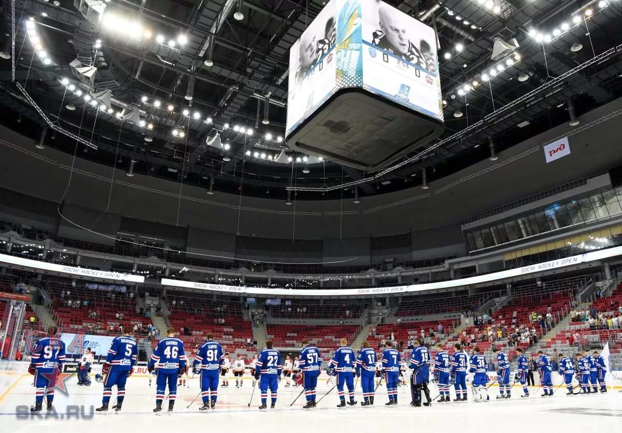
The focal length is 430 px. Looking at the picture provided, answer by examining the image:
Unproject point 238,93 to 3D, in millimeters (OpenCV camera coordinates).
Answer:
(-3829, -6473, 22641)

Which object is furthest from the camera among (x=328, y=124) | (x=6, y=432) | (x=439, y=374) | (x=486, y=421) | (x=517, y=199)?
(x=517, y=199)

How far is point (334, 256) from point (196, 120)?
23.9 m

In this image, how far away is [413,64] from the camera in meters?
9.52

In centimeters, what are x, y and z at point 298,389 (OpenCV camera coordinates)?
(-56, 790, 1969)

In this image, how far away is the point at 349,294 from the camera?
1606 inches

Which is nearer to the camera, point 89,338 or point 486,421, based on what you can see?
point 486,421

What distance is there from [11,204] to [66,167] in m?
6.45

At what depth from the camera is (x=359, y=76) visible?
27.8 feet

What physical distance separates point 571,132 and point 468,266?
15418 millimetres

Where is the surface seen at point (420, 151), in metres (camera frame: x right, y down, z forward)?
(7.44, -4.41, 29.20)

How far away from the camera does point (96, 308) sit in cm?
3347

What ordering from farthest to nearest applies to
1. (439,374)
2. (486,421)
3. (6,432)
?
1. (439,374)
2. (486,421)
3. (6,432)

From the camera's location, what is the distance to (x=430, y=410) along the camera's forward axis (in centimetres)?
1019

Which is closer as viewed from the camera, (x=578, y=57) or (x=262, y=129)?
(x=578, y=57)

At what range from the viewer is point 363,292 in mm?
40219

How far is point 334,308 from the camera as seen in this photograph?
142 feet

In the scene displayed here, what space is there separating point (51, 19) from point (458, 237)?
3496cm

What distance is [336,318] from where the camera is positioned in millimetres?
41562

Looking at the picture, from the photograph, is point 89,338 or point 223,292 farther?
point 223,292

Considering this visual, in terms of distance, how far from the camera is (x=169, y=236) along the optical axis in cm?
4294

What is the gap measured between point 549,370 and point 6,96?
31.3m

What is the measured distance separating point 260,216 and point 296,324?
433 inches
